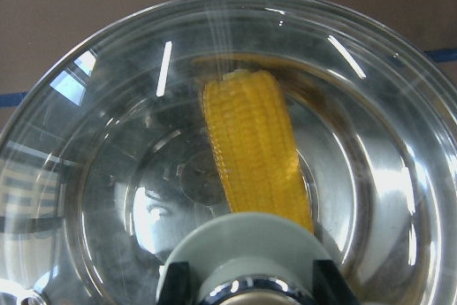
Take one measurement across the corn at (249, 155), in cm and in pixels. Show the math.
Real size: about 4.7 cm
Opposite edges: (216, 164), (295, 145)
Size in pixels = sqrt((295 - 216)^2 + (164 - 145)^2) = 81 px
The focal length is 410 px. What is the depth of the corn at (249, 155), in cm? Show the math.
Depth = focal length * real size / size in pixels = 410 * 4.7 / 81 = 23.8 cm
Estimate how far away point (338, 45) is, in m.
0.20
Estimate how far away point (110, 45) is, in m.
0.18
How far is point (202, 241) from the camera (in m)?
0.15
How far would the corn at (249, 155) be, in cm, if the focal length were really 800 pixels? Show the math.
Depth = focal length * real size / size in pixels = 800 * 4.7 / 81 = 46.4 cm
